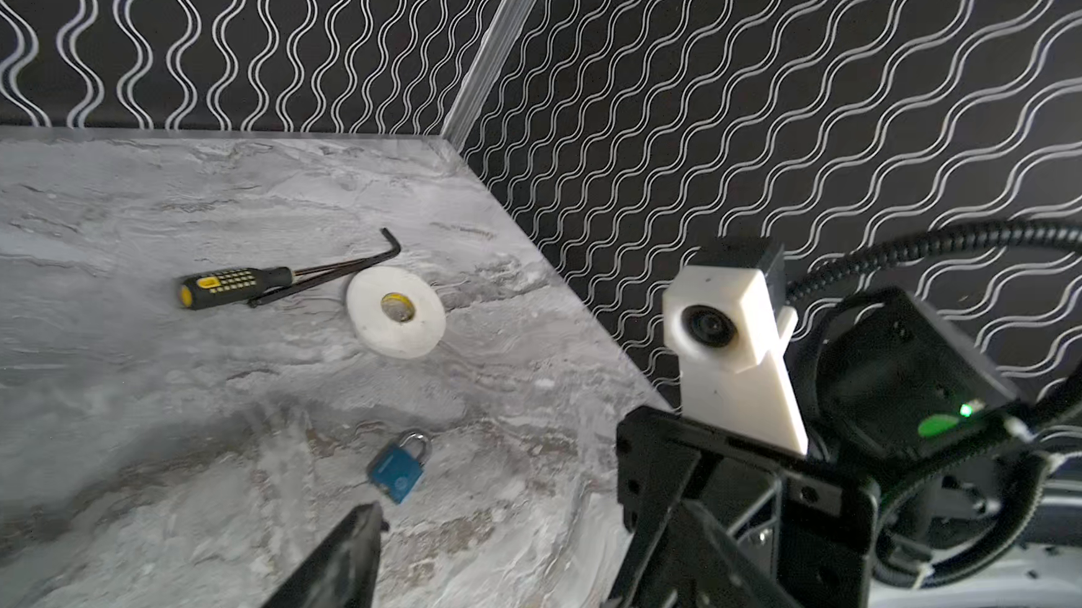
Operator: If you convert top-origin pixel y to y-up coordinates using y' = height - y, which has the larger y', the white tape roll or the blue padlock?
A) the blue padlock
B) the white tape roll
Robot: B
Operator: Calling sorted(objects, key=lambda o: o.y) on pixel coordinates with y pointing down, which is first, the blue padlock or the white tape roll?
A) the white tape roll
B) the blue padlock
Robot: A
